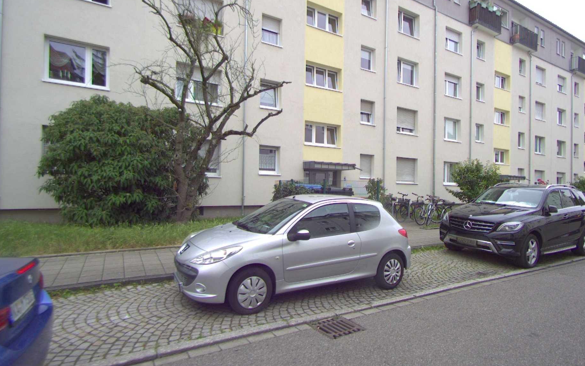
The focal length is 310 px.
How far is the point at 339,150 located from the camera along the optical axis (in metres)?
15.7

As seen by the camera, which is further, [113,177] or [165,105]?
[165,105]

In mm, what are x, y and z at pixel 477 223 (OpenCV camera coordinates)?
(4222, 877, 7092)

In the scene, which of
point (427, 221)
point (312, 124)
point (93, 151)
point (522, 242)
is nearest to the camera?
point (522, 242)

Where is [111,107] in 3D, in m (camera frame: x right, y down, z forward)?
(-4.90, -1.95, 8.58)

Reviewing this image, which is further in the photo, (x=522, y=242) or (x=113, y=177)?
(x=113, y=177)

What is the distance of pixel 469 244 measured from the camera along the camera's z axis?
6.98 metres

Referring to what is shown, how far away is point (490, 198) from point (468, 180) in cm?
815

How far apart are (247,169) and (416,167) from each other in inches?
422

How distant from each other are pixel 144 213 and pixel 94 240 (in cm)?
226

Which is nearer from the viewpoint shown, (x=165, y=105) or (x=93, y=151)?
(x=93, y=151)

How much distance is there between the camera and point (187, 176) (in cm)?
945

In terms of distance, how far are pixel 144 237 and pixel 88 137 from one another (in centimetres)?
301

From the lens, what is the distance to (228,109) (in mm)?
9764

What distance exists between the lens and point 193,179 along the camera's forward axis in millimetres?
9130

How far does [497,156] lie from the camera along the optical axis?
23.8 m

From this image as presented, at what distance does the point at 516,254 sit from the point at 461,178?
36.1 ft

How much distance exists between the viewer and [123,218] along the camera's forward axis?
27.9ft

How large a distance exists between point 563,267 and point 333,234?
549 cm

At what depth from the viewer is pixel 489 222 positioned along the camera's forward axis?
6.80m

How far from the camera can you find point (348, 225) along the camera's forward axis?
15.6 feet

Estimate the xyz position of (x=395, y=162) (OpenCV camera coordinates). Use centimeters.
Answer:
(594, -114, 1807)

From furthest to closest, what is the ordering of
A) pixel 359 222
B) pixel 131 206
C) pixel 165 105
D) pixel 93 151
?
pixel 165 105
pixel 131 206
pixel 93 151
pixel 359 222
